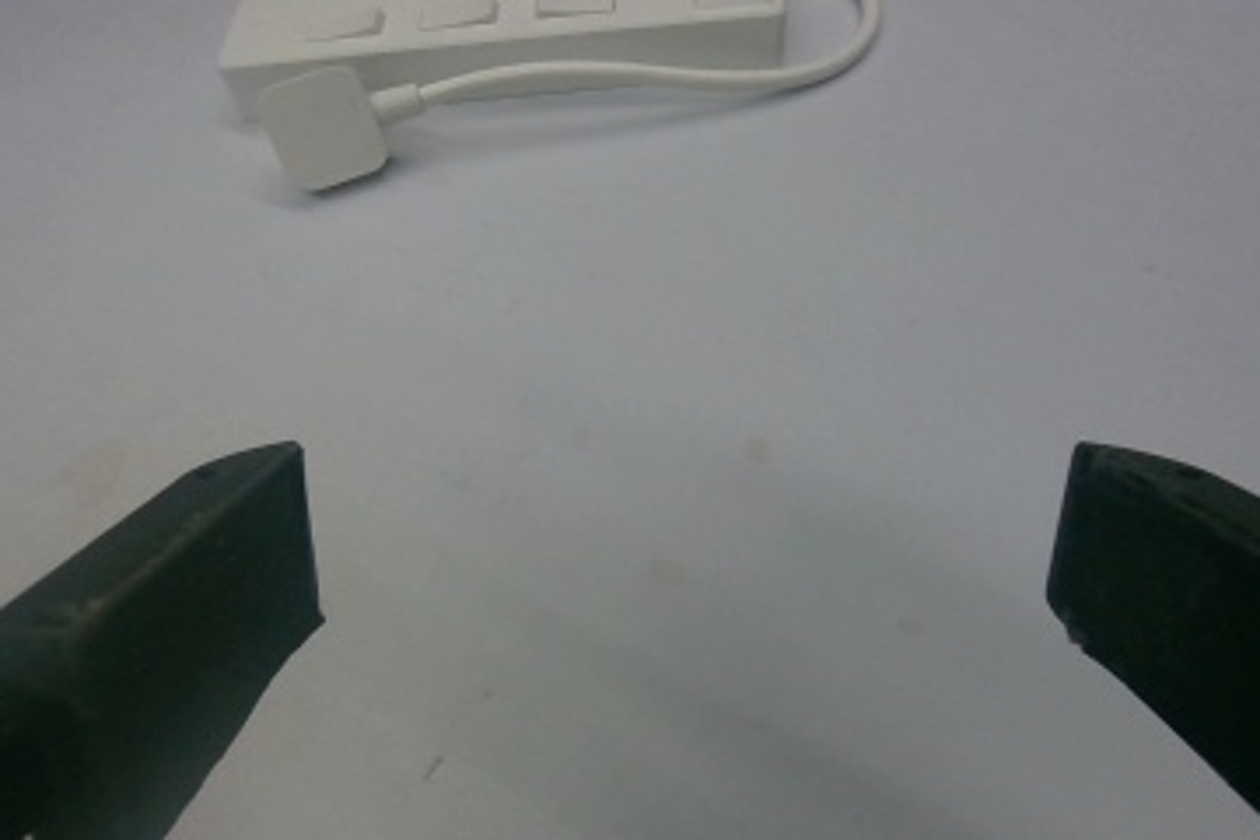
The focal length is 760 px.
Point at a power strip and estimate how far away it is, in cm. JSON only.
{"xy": [411, 43], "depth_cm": 28.0}
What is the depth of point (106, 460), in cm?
22.2
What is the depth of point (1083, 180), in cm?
24.8
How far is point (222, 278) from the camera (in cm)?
25.8
